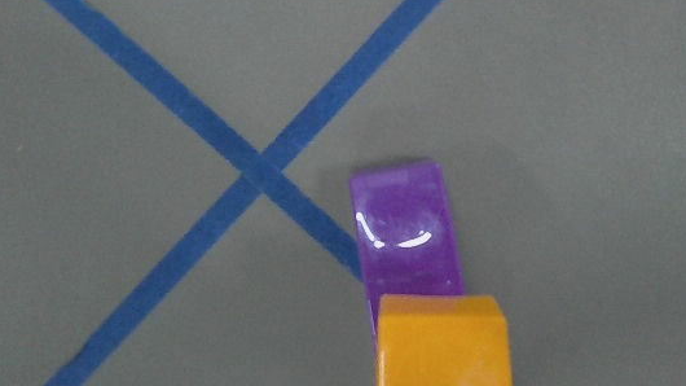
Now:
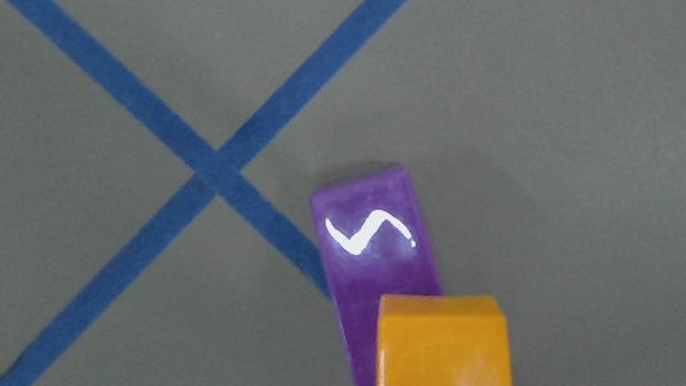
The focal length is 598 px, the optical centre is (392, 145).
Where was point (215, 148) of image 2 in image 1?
[259, 150]
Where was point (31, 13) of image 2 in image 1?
[90, 31]
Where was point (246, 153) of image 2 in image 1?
[287, 155]
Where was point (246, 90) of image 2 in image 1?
[286, 97]
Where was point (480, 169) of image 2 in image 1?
[502, 164]
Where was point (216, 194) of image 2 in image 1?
[261, 193]
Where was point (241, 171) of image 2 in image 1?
[283, 171]
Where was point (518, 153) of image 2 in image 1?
[536, 149]
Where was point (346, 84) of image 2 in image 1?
[377, 90]
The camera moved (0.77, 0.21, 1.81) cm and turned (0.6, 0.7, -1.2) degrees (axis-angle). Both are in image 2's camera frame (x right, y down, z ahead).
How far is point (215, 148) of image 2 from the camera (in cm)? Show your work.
Match in image 1: (259, 150)
Lens distortion: small
Corrected for the turn = (259, 150) rotated by (-0.6, -0.7, 1.2) degrees = (251, 153)
Shift in x = 251 - 215 = 36 px
Pixels from centre = 251 - 392 = -141 px
Depth = (focal length * move right - pixels from centre * move ahead) / shift = (598 * 0.77 - (-141) * 1.81) / 36 = (460.46 - (-255.21)) / 36 = 715.67 / 36 = 19.9 cm
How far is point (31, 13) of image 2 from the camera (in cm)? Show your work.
Match in image 1: (90, 31)
Lens distortion: small
Corrected for the turn = (90, 31) rotated by (-0.6, -0.7, 1.2) degrees = (84, 30)
Shift in x = 84 - 31 = 53 px
Pixels from centre = 84 - 392 = -308 px
Depth = (focal length * move right - pixels from centre * move ahead) / shift = (598 * 0.77 - (-308) * 1.81) / 53 = (460.46 - (-557.48)) / 53 = 1017.94 / 53 = 19.2 cm
